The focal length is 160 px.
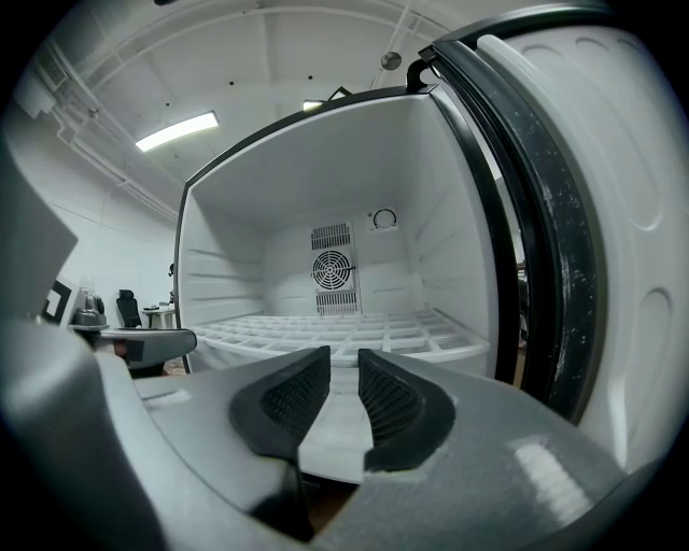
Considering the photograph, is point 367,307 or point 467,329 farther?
point 367,307

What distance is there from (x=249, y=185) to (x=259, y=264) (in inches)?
7.38

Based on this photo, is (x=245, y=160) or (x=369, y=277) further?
(x=369, y=277)

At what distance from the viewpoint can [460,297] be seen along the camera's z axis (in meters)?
0.132

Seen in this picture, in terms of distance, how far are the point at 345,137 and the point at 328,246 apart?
8.38 inches

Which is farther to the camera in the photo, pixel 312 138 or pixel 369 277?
pixel 369 277

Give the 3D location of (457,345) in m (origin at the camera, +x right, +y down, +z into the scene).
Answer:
(0.099, 0.068, 0.119)

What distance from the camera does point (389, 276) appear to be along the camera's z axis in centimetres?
30.8

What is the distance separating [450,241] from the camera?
0.463 ft

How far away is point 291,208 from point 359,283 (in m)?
0.209

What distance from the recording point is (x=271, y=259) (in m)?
0.378

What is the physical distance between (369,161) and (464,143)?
0.464 feet

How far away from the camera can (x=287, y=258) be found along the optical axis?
36.8 cm

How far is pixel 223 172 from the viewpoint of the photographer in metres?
0.189

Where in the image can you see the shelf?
[346, 329]

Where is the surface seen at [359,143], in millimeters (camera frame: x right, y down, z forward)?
(19, -160, 178)

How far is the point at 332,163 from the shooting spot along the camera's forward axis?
21.0 cm

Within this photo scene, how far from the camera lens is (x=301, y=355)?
0.087m
